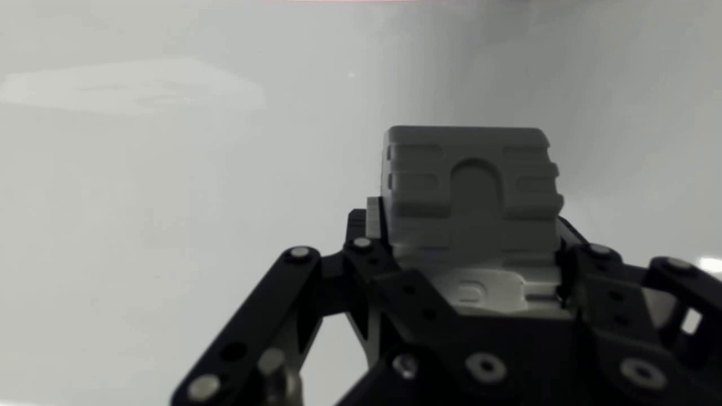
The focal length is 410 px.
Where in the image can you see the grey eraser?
(474, 135)

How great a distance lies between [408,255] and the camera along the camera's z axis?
13.7 cm

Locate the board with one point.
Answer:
[170, 197]
